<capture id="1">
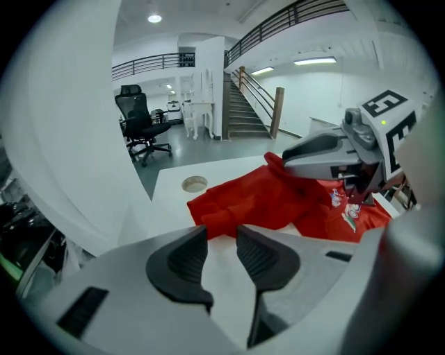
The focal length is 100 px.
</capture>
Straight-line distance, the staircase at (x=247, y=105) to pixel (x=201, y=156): 2.7 metres.
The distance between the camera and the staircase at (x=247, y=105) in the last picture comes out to 2.9 metres.
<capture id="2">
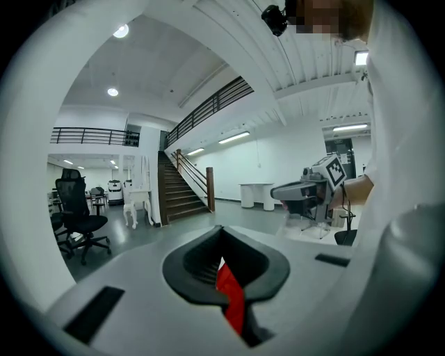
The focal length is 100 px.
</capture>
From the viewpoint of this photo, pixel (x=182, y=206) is 2.6 metres away.
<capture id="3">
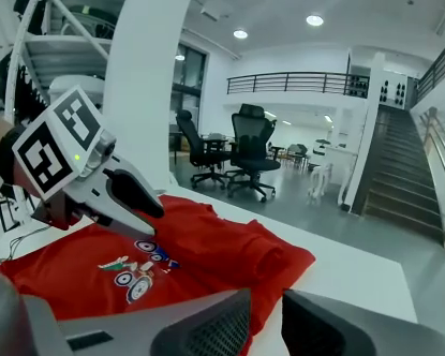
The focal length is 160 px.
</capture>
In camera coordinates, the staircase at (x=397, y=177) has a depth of 1.6 metres.
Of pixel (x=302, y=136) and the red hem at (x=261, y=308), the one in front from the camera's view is the red hem at (x=261, y=308).
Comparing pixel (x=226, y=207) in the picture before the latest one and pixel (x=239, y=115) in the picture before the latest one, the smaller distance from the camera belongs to pixel (x=239, y=115) in the picture before the latest one.
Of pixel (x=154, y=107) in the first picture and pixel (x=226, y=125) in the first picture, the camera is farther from pixel (x=154, y=107) in the first picture.
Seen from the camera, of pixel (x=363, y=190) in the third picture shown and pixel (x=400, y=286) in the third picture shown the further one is pixel (x=363, y=190) in the third picture shown.
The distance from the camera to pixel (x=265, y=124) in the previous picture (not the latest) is 3.2 metres.
